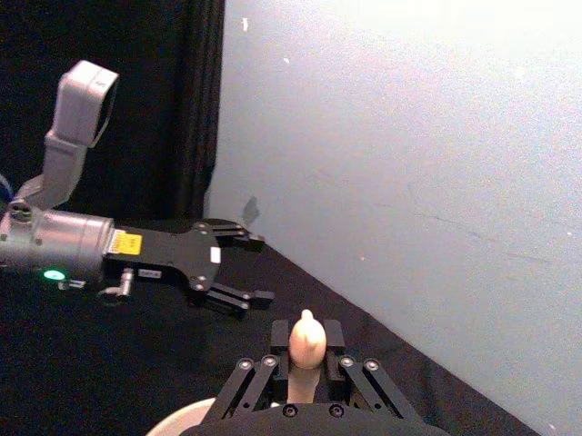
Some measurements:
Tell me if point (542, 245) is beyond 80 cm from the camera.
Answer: no
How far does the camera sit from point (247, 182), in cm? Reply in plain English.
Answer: The camera is separated from point (247, 182) by 83.0 cm.
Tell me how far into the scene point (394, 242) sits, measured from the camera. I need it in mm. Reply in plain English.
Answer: Point (394, 242) lies at roughly 518 mm from the camera.
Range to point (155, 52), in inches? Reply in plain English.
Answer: The range from the camera to point (155, 52) is 33.2 in.
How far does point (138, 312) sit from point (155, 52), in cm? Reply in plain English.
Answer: The Euclidean distance from point (155, 52) to point (138, 312) measures 65.7 cm.
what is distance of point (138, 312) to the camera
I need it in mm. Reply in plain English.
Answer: Seen from the camera, point (138, 312) lies at a depth of 457 mm.
